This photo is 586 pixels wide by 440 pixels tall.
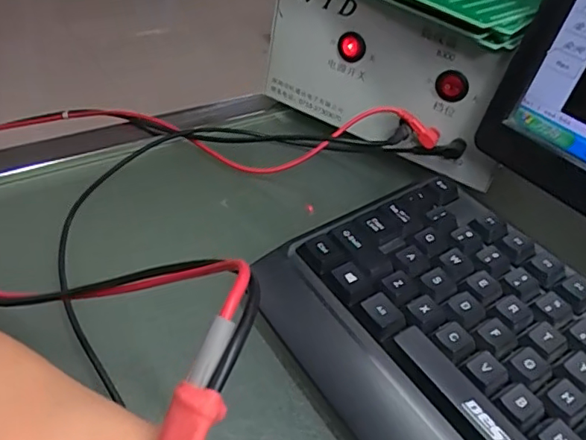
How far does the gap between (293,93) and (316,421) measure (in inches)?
11.22

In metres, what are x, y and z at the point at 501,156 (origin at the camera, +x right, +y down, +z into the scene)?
(0.138, -0.042, 0.360)

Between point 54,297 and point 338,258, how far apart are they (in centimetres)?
14.8

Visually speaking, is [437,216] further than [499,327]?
Yes

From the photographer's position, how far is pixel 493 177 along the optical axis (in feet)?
1.34

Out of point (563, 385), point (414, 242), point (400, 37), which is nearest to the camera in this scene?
point (563, 385)

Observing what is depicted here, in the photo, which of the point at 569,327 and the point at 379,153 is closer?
the point at 569,327

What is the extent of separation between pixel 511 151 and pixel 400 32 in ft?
0.37

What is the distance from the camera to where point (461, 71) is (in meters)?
0.37

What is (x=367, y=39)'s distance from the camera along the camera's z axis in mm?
394

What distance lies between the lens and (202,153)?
1.310 ft

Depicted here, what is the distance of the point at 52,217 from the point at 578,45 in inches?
13.27

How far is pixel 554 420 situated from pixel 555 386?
0.054 ft

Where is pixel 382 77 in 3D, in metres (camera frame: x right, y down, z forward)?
(0.068, -0.109, 0.407)

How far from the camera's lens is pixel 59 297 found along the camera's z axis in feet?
0.81

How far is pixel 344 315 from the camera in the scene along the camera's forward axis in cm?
27.8

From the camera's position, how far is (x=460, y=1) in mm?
332

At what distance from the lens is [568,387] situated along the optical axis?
25.2 cm

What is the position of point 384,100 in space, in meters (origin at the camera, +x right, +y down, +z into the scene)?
(0.071, -0.094, 0.413)

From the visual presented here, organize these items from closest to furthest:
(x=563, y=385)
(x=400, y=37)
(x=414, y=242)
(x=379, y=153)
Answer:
(x=563, y=385)
(x=414, y=242)
(x=400, y=37)
(x=379, y=153)

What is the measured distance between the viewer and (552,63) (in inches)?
12.40

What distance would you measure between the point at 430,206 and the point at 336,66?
154 mm

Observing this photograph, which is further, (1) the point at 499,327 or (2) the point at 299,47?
(2) the point at 299,47
